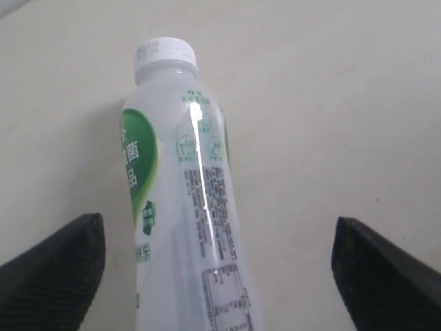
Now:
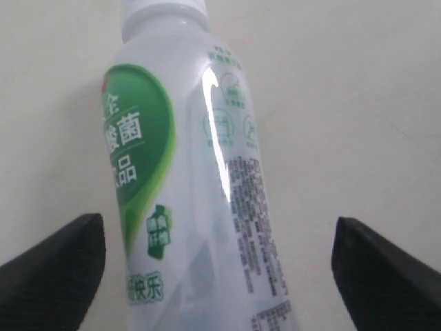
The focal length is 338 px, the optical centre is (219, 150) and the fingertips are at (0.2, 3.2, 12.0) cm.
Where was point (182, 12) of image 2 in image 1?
[178, 65]
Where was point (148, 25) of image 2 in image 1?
[155, 73]
